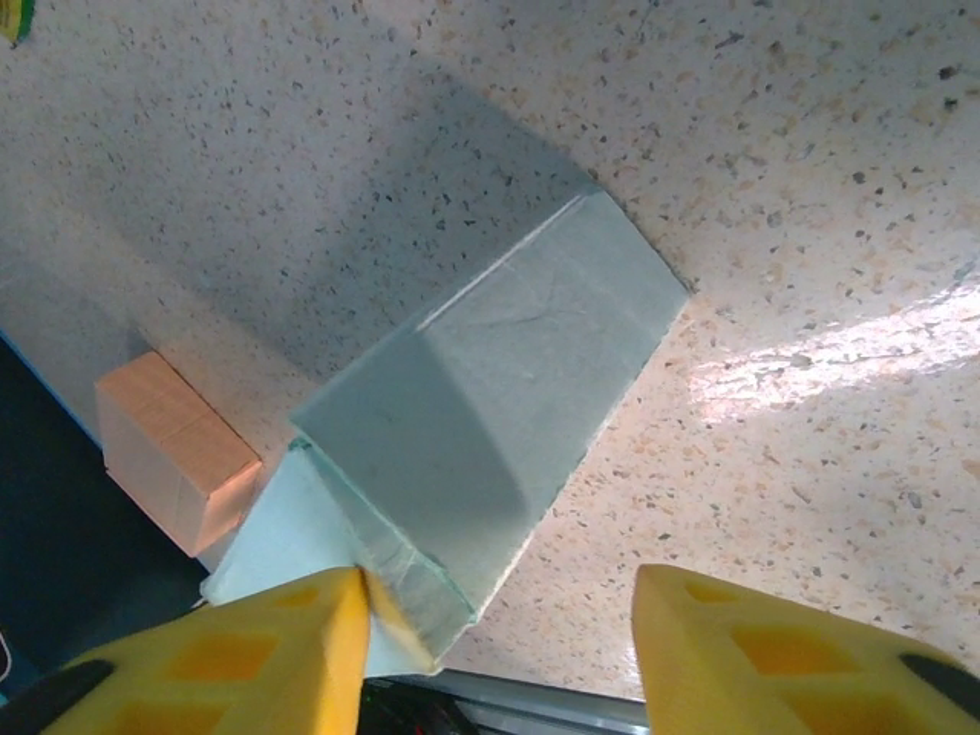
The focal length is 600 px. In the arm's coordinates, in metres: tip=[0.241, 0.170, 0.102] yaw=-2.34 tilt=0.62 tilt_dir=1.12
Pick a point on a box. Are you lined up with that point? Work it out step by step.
Box: pixel (189, 470)
Spot straight below the gripper: (501, 596)
Gap right in the picture: about -0.270 m
Gap up in the picture: about -0.178 m, after correcting for the viewing angle (in raw pixels, the point is above the landing spot)
Picture right, in the arm's axes = (cos(yaw), sin(yaw)) = (cos(-2.34), sin(-2.34)) = (-0.696, -0.718)
Picture up, in the arm's axes = (-sin(yaw), cos(yaw)) = (0.718, -0.696)
Move = gap right * picture right + gap up * picture up = -0.270 * (-0.696, -0.718) + (-0.178) * (0.718, -0.696) = (0.060, 0.318) m
Target = tip + move = (0.241, 0.170) + (0.060, 0.318) = (0.301, 0.488) m
Distance to move = sqrt(0.060^2 + 0.318^2) = 0.324 m
Lined up (within 0.02 m)? 0.324 >= 0.02, so no
